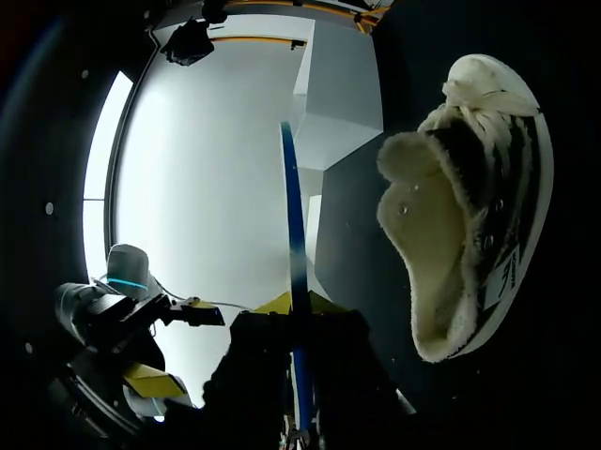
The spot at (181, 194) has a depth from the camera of 1.26 m.
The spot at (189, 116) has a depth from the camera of 1.21 m.
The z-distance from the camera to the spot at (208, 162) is 1.29 m.
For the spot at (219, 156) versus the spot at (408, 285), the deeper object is the spot at (219, 156).
